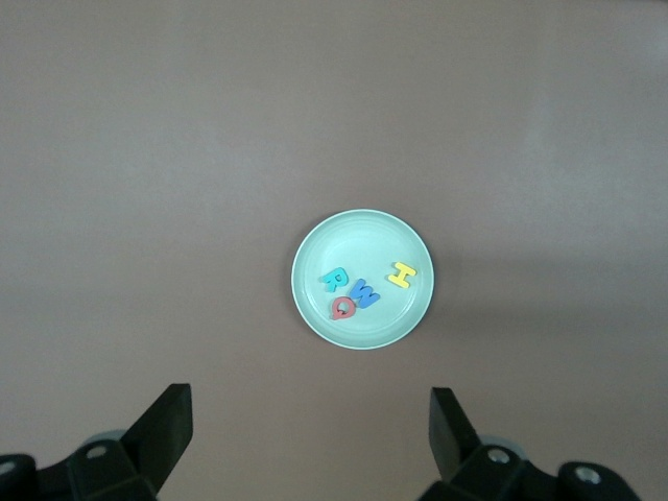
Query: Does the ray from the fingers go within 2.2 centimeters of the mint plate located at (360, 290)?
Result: no
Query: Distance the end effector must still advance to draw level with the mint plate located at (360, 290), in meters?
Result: 0.424
